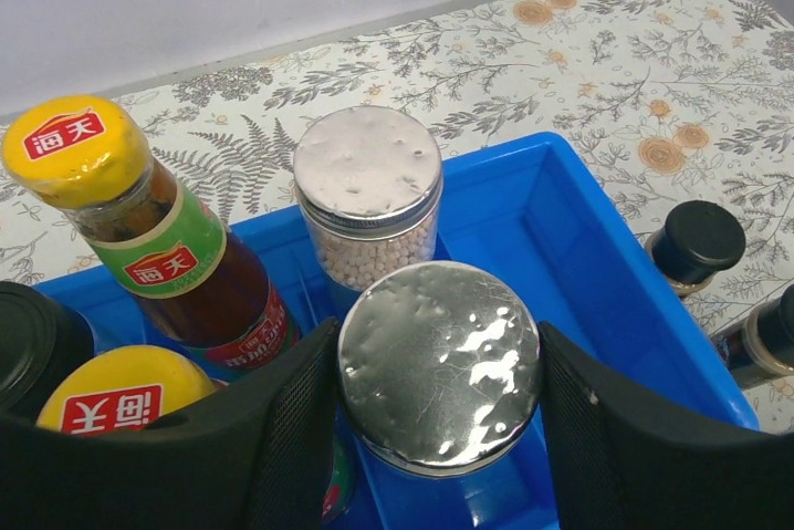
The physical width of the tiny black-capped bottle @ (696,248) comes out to 1.8 inches.
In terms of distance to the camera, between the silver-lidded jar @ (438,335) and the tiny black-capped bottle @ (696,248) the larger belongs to the tiny black-capped bottle.
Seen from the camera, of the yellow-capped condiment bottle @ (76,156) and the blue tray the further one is the blue tray.
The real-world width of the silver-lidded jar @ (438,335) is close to 2.1 inches.
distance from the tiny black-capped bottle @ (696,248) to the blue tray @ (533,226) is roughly 5.0 inches
